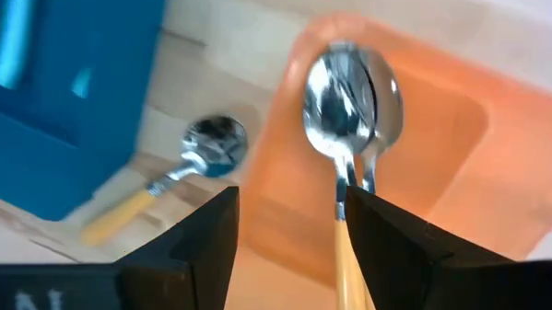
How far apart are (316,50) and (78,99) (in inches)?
7.11

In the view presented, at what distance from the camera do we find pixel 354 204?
99 mm

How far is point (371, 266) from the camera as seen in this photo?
8.8 cm

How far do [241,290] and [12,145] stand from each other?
20.6 centimetres

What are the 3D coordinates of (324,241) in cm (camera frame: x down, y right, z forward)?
(6.3, 3.6, 22.2)

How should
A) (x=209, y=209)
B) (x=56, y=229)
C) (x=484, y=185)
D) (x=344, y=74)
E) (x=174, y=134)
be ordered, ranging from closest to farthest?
1. (x=209, y=209)
2. (x=344, y=74)
3. (x=484, y=185)
4. (x=174, y=134)
5. (x=56, y=229)

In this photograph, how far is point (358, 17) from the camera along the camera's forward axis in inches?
6.71

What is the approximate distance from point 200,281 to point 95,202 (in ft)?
0.781

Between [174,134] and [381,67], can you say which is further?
[174,134]

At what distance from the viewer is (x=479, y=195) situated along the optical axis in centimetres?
19.0

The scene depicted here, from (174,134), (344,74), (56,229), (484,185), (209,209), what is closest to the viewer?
(209,209)

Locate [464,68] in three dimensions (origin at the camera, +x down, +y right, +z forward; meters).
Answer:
(-0.049, 0.106, 0.169)

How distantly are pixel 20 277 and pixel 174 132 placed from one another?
0.192 m

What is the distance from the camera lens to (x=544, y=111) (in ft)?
0.552

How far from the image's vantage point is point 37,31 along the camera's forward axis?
21.1cm

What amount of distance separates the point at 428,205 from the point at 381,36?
0.368ft

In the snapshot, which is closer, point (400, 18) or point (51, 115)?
point (400, 18)

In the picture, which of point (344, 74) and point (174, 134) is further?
point (174, 134)

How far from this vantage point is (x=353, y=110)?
6.38 inches

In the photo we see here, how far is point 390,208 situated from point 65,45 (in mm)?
241

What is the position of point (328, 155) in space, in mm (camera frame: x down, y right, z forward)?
(0, 30, 174)

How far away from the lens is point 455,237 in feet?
0.231

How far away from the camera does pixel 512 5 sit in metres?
0.154
